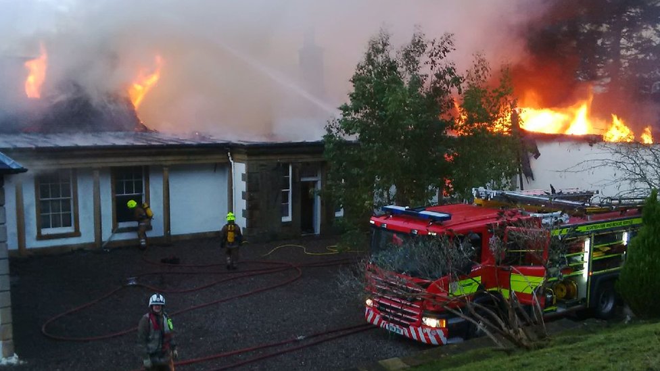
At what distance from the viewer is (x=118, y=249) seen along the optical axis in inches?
663

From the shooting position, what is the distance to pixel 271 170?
1822 cm

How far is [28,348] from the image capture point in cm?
959

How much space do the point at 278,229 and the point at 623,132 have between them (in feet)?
40.2

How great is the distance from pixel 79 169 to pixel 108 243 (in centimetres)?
215

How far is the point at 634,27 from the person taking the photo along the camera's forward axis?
82.1 feet

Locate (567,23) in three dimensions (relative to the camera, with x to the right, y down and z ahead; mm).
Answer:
(9839, -6737, 25703)

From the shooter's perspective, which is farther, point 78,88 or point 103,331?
point 78,88

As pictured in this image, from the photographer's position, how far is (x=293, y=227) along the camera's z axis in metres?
18.9

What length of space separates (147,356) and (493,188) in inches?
337

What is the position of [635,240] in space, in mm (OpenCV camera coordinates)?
(4762, 854, 9656)

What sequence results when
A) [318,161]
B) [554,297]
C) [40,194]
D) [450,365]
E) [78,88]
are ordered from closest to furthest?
[450,365], [554,297], [40,194], [318,161], [78,88]

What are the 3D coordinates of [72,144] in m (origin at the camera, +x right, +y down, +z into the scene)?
(-6.62, -1.04, 15.89)

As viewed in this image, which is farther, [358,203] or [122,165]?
[122,165]

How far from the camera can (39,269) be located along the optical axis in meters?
14.5

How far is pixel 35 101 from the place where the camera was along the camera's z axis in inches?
841

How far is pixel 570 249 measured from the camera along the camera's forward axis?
1024 centimetres

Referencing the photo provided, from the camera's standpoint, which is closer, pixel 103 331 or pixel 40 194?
pixel 103 331

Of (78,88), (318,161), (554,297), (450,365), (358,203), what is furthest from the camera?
(78,88)

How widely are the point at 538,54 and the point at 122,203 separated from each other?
58.4 feet

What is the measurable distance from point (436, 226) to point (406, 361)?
2.00 m

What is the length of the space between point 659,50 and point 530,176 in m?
9.21

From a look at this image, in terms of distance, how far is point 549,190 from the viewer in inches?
695
